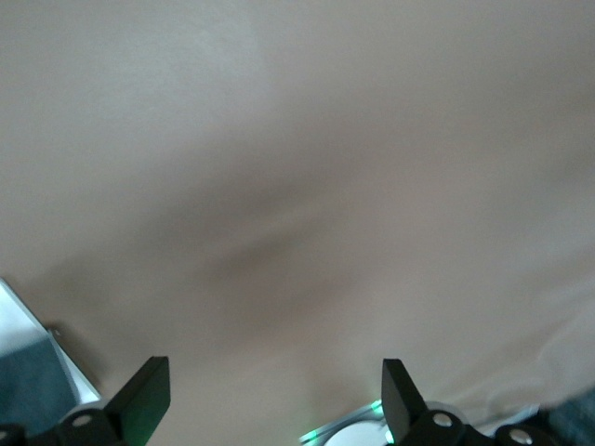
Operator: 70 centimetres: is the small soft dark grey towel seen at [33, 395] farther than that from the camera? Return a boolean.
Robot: false
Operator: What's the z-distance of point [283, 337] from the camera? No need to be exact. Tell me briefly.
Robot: Approximately 59 centimetres.
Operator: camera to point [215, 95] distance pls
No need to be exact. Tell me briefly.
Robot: That's 44 centimetres.
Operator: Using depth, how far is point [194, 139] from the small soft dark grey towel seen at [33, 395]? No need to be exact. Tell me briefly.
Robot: My estimate is 39 centimetres.
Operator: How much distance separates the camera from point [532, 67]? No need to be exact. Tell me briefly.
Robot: Depth: 52 centimetres.
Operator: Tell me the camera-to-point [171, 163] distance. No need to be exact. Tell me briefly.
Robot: I'd estimate 46 centimetres.
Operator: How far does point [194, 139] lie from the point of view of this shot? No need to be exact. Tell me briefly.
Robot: Close to 45 centimetres.
